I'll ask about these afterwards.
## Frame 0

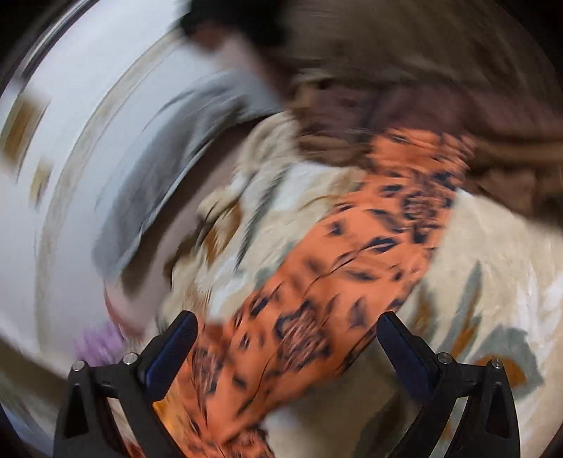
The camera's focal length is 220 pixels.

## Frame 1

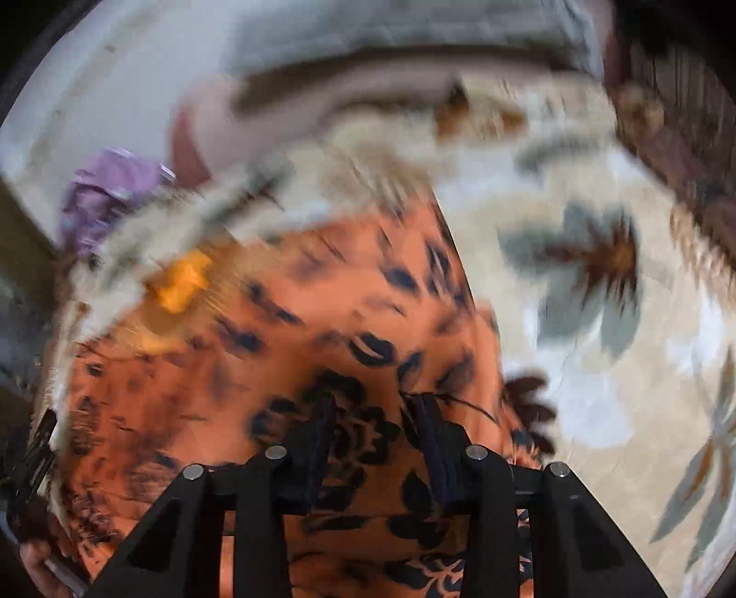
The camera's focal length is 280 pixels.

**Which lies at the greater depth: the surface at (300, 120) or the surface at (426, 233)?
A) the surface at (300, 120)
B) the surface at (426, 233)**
A

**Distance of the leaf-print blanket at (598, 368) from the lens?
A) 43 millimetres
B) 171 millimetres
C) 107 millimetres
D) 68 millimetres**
C

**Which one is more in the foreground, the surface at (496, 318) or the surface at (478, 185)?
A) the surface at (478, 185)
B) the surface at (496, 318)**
B

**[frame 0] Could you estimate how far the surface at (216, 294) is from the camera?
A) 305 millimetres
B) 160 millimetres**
A

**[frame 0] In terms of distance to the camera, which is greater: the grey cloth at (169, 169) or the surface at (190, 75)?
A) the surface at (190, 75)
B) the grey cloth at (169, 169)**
A

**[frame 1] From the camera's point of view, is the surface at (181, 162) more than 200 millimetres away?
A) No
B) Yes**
B

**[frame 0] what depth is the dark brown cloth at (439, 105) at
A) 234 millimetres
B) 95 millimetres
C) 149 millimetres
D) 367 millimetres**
C

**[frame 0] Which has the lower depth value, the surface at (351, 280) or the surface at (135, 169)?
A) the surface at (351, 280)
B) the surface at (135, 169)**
A

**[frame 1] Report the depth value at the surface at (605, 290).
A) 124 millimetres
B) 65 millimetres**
A

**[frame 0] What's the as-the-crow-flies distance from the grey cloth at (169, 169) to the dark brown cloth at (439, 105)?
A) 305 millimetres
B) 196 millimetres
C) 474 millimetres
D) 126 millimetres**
C

